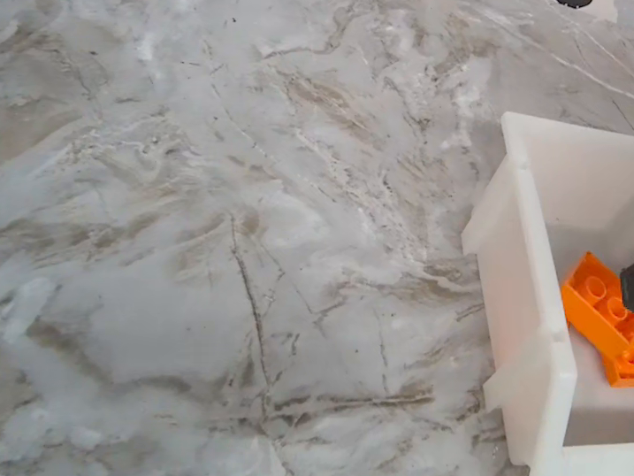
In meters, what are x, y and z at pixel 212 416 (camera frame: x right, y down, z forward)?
(-0.042, 0.074, 0.281)

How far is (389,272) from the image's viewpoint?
1.098 feet

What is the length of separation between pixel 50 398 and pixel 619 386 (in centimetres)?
28.0

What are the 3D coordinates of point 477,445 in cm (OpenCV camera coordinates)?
(8.2, 9.9, 29.0)

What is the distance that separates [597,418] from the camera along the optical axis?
1.002ft

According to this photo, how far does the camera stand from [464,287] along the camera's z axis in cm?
33.9

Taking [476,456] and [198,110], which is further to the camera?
[198,110]

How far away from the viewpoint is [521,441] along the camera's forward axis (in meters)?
0.271

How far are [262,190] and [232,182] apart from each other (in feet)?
0.053

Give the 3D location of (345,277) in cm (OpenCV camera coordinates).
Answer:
(1.8, 2.1, 32.9)

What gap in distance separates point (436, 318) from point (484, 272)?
4.0 cm

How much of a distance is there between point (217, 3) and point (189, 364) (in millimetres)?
238

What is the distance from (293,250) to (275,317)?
0.038m

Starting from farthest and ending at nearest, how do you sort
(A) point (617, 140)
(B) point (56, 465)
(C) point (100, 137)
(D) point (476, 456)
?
(C) point (100, 137) > (A) point (617, 140) > (D) point (476, 456) > (B) point (56, 465)

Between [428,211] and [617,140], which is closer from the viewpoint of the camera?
[617,140]

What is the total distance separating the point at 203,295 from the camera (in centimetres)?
31.2

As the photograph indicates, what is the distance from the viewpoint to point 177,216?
33.2 cm

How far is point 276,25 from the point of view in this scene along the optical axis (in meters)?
0.423

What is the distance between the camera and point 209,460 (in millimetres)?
272

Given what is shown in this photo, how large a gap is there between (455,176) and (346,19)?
5.69 inches

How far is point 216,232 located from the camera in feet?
1.084

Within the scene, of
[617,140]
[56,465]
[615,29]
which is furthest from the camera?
[615,29]
